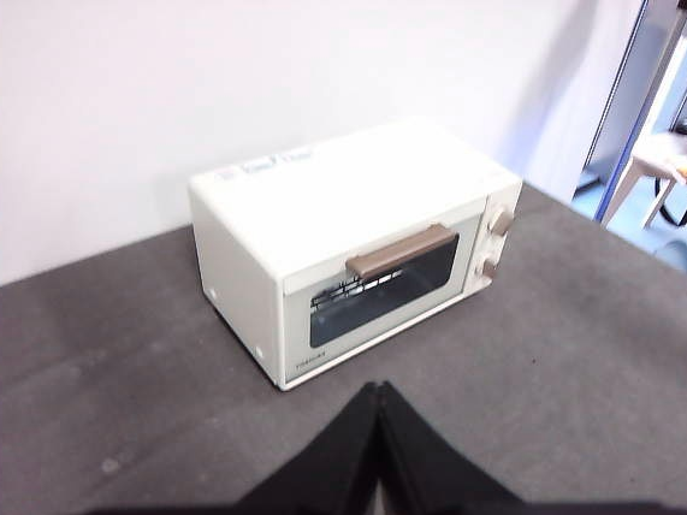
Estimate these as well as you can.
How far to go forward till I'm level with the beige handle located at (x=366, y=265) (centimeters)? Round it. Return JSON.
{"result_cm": 43}

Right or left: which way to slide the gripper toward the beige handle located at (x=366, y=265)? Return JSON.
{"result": "left"}

